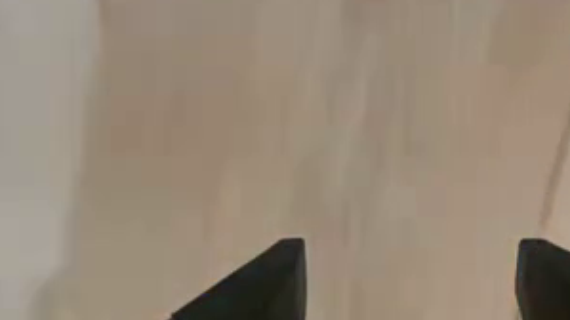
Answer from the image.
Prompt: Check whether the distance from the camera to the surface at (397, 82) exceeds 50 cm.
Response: no

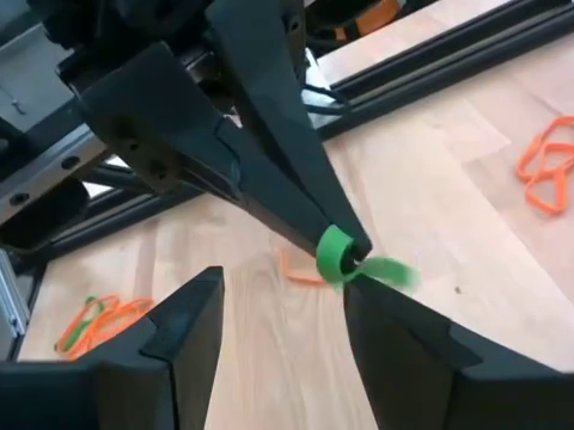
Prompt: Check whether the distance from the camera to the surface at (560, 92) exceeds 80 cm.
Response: no

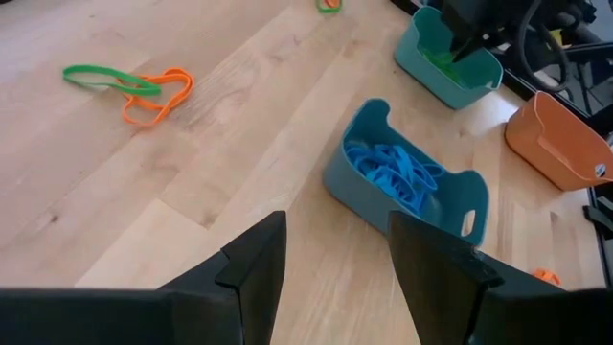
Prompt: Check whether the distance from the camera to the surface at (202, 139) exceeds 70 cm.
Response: no

